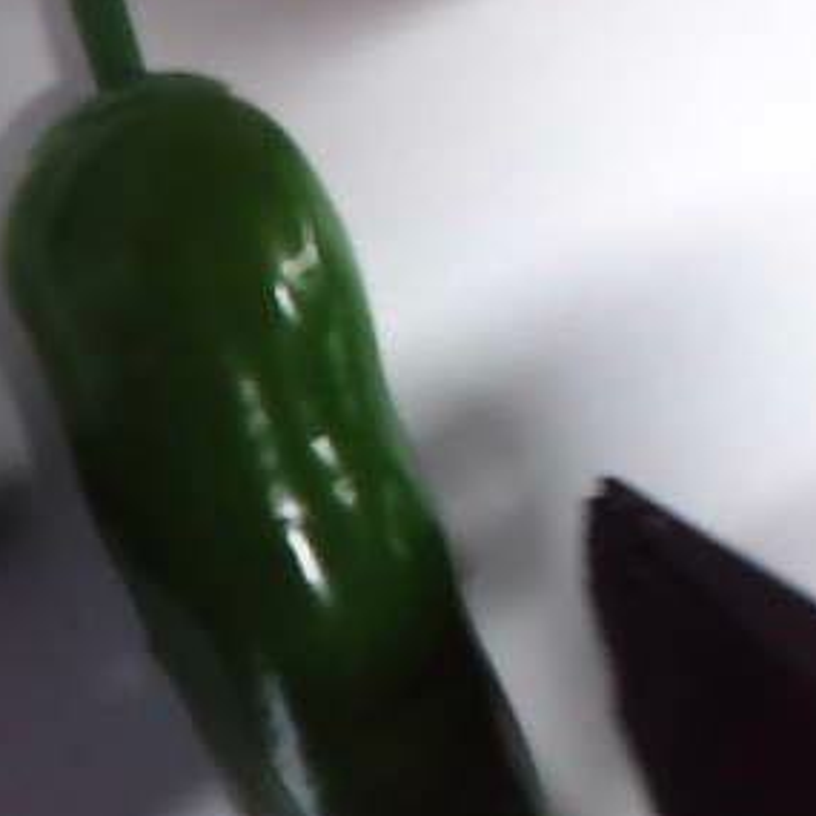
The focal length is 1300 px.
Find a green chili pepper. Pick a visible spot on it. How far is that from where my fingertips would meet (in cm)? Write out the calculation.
Where the fingertips would meet: pixel (292, 577), depth ≈ 12.3 cm
Green chili pepper: pixel (181, 270), depth ≈ 11.1 cm
Ahead = object depth − fingertip depth = 11.1 − 12.3 = -1.2 cm
Right of the fingertips ≈ -1.0 cm
Down from the fingertips ≈ -2.9 cm
Distance = √(ahead² + right² + down²) = √((-1.2)² + (-1.0)² + (-2.9)²) = 3.3 cm
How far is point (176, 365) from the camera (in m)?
0.111
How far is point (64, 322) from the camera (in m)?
0.116
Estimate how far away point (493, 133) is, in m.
0.148
